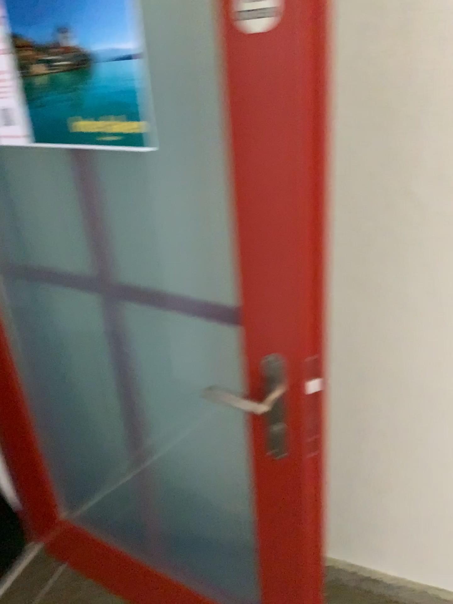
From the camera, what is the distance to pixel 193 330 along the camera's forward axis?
3.71ft

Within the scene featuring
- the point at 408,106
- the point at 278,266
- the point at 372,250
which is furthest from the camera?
the point at 372,250

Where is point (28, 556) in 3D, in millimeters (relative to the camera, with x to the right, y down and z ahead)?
(-700, 929, 1796)

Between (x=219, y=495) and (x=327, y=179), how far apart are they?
0.77 m

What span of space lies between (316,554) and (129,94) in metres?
0.98

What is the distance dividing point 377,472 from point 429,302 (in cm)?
57

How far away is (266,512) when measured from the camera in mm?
1046

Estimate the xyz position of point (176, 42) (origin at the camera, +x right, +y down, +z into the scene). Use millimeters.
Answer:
(-111, -579, 1158)

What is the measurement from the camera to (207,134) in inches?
45.8

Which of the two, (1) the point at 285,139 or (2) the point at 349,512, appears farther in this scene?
(2) the point at 349,512

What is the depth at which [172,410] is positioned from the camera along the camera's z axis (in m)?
1.19

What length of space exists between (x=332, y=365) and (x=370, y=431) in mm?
227

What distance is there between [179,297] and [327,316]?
1.43 ft

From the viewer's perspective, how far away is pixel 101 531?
160 centimetres

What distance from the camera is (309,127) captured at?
687 mm

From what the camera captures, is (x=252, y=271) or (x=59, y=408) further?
(x=59, y=408)

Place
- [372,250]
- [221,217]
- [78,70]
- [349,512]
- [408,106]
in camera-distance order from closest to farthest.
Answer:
[78,70] → [408,106] → [372,250] → [221,217] → [349,512]

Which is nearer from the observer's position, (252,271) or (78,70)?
(252,271)

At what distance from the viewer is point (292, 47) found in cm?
65

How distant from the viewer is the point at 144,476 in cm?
140

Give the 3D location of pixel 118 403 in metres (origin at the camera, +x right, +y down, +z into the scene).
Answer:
(-0.27, 0.27, 1.26)

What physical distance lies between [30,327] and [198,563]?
32.2 inches

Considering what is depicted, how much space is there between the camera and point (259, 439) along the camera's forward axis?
38.6 inches
